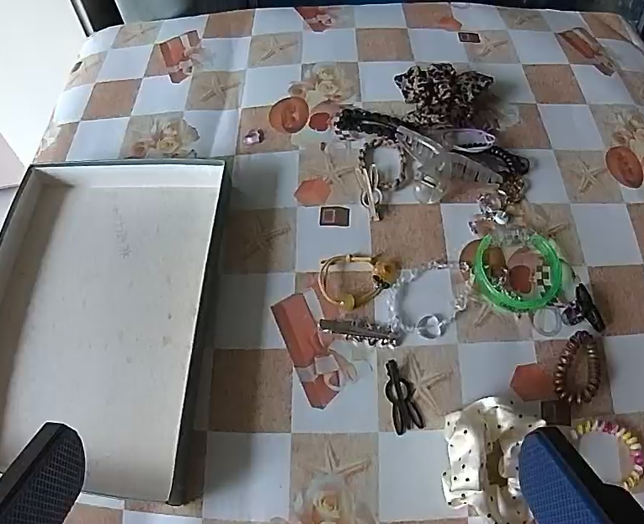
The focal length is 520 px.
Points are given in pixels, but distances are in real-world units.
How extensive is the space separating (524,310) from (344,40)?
0.379 m

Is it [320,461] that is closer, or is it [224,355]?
[320,461]

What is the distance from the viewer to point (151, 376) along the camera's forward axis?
0.388 m

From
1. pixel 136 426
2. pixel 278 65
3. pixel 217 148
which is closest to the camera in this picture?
pixel 136 426

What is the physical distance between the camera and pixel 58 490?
0.090 metres

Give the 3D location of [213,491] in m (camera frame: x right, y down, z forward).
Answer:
(-0.078, 0.167, 0.348)

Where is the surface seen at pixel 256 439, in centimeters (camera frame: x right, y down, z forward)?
(-4.8, 13.1, 36.6)

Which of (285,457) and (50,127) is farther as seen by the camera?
(50,127)

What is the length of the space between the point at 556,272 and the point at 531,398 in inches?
4.32

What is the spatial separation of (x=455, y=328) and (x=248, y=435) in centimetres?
18.0

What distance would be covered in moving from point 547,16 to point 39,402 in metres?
0.731

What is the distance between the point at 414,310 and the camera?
41.0 cm

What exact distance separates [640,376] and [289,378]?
0.291m

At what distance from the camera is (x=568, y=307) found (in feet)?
1.288

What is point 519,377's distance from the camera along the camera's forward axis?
0.377 metres

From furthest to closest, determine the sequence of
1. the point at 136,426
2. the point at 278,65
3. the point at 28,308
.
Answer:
the point at 278,65 → the point at 28,308 → the point at 136,426

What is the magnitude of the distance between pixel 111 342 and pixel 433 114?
349 mm

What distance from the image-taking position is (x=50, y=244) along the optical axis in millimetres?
450

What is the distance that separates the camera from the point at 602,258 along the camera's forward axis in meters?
0.422

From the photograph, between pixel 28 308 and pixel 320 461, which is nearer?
pixel 320 461

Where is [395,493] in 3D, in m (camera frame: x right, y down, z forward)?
(0.053, 0.164, 0.342)

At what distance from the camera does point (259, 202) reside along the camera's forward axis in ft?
1.541

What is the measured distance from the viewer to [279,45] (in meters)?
0.582
